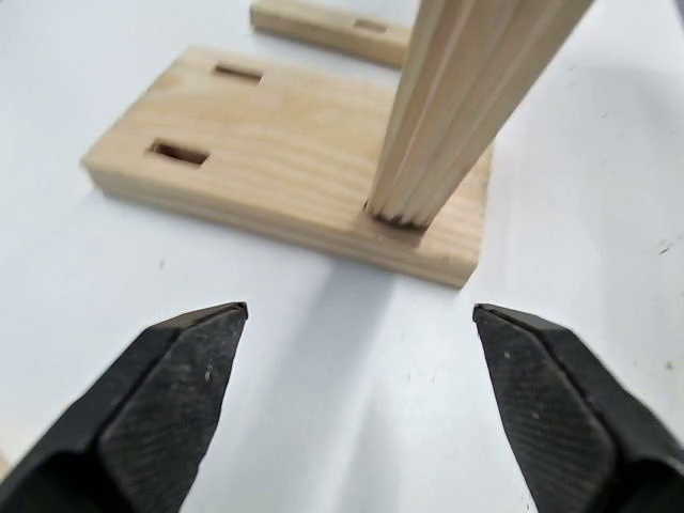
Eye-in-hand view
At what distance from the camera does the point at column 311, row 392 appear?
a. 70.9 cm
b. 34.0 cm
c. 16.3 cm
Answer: c. 16.3 cm
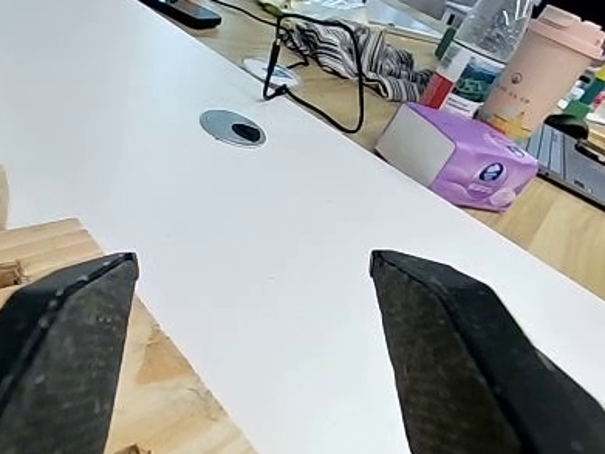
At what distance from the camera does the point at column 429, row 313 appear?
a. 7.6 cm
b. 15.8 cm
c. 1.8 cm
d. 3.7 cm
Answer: a. 7.6 cm
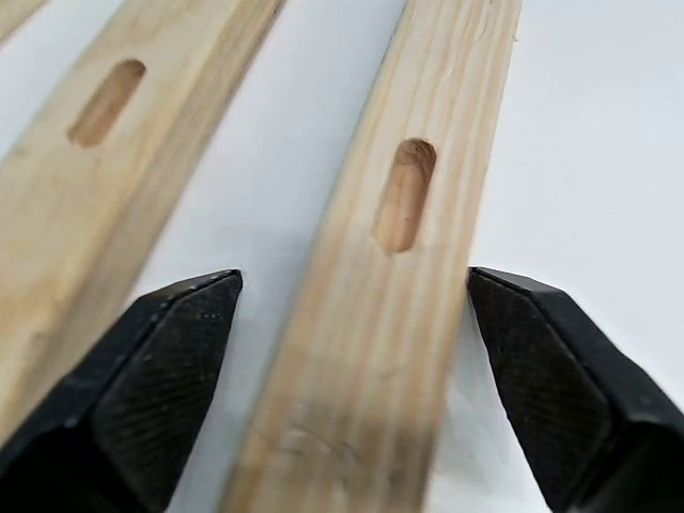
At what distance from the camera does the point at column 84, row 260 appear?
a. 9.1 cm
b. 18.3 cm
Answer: a. 9.1 cm
